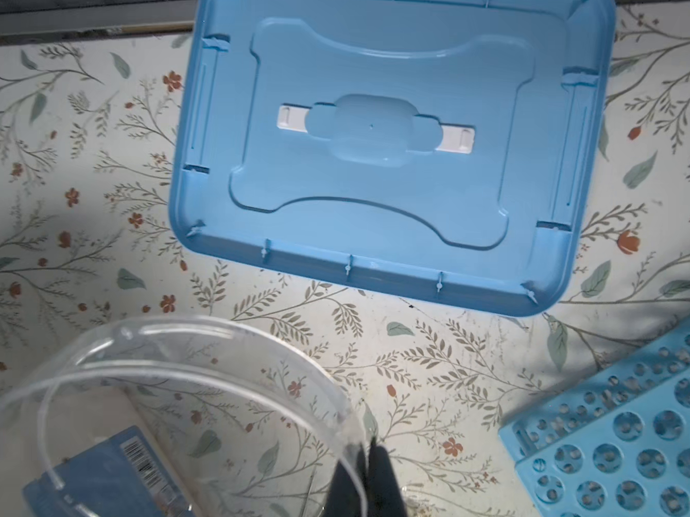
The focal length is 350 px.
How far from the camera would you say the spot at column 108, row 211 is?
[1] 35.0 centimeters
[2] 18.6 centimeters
1

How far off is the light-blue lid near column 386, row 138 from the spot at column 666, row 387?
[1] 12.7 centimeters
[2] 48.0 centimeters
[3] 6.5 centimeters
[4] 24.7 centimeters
4

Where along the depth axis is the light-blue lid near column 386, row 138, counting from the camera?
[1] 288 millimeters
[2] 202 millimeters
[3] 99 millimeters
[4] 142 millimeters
1

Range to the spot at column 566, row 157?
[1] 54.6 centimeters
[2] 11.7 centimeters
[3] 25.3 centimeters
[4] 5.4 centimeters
3

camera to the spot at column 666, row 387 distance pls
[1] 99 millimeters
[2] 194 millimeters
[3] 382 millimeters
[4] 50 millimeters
2

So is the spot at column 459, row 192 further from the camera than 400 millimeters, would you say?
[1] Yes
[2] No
2

